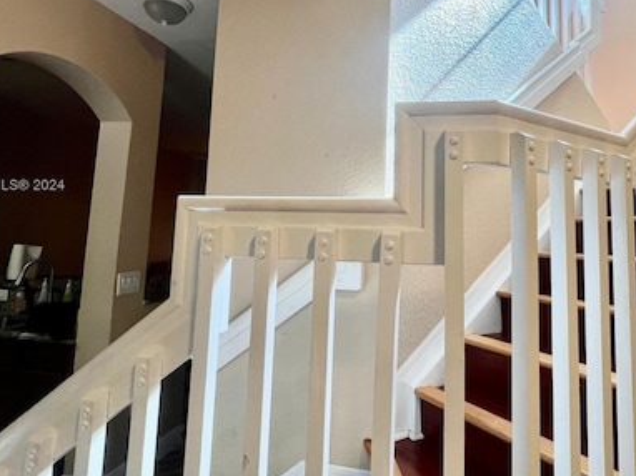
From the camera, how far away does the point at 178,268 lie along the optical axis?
947 mm

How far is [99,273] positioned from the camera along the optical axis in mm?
2621

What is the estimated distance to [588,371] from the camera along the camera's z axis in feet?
2.70

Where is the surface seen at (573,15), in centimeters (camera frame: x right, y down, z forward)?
(148, -129, 253)

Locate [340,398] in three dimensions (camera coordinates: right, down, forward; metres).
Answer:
(0.09, 0.53, 1.72)

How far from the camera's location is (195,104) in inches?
145

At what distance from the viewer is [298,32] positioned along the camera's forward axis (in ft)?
5.97

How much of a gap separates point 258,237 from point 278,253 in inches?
1.8

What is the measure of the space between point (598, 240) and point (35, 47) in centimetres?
217

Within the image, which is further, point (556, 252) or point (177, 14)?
point (177, 14)

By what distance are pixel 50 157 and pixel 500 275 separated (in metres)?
3.86

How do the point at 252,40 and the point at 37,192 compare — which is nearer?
the point at 252,40

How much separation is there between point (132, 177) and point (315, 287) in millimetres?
2062

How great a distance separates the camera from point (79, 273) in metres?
4.46

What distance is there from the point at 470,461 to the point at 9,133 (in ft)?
13.6

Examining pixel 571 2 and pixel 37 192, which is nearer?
pixel 571 2

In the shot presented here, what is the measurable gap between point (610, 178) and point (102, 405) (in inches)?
40.6

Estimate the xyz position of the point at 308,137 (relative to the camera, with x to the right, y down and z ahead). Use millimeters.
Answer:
(-27, -376, 1786)

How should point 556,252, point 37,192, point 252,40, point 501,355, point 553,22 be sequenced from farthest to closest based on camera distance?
point 37,192
point 553,22
point 252,40
point 501,355
point 556,252

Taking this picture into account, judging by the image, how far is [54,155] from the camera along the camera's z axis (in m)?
4.34

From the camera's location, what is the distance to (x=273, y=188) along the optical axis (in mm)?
1823

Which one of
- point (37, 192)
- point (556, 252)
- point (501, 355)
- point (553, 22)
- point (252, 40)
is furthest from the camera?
point (37, 192)

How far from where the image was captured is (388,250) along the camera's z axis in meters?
0.80
